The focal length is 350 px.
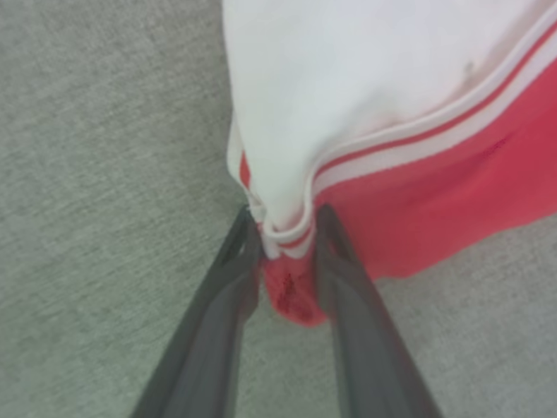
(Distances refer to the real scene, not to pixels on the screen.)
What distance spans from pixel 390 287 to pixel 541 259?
0.180 ft

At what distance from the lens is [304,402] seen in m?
0.115

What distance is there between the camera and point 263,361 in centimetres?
11.0

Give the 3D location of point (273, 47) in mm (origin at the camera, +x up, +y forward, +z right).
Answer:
(42, 88, -1)

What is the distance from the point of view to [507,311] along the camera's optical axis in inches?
4.56

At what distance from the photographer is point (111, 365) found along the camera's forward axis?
0.348 feet

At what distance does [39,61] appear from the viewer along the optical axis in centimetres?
9.2

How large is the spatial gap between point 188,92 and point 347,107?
44 millimetres

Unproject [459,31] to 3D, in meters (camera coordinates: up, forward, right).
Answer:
(0.048, 0.086, 0.048)

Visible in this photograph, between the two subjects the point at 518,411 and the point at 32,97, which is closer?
the point at 32,97

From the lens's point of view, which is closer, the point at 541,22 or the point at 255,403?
the point at 541,22

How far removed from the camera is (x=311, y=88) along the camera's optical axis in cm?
8.8

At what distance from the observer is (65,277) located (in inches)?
3.97

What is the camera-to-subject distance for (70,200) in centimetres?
9.7

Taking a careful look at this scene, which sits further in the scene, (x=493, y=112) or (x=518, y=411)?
(x=518, y=411)

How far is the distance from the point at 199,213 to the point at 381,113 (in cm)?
5.7

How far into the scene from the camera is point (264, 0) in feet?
0.283

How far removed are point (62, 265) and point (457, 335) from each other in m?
0.126

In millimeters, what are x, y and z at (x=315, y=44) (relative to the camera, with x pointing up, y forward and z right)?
(43, 87, 10)

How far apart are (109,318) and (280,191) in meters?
0.063

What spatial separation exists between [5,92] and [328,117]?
3.41 inches
